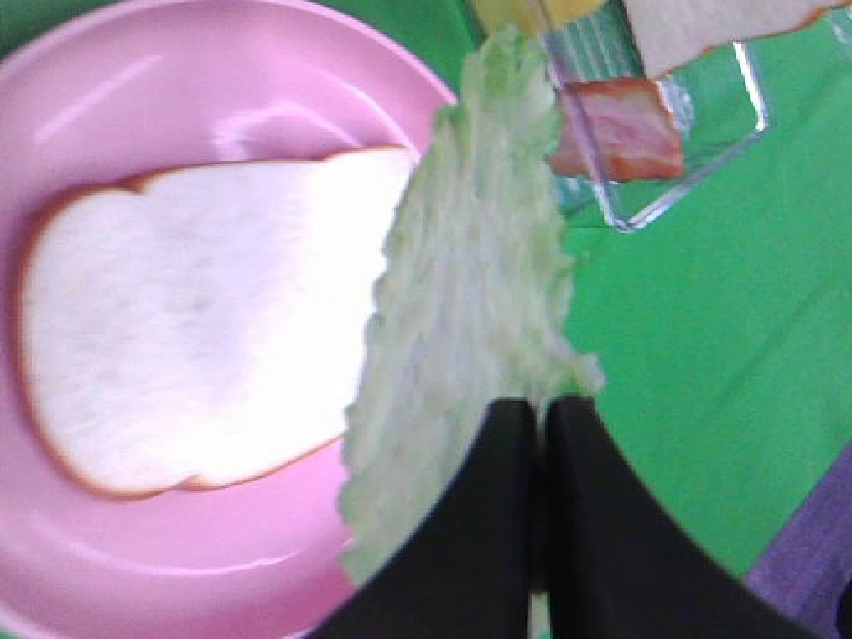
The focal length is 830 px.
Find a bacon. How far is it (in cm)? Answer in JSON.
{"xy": [631, 121], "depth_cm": 32.2}
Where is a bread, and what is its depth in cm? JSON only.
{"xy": [195, 301], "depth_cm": 25.5}
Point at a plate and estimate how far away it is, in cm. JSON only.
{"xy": [176, 579], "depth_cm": 25.8}
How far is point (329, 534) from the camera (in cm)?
29.2
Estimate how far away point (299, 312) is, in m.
0.28
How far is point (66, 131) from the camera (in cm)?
25.1
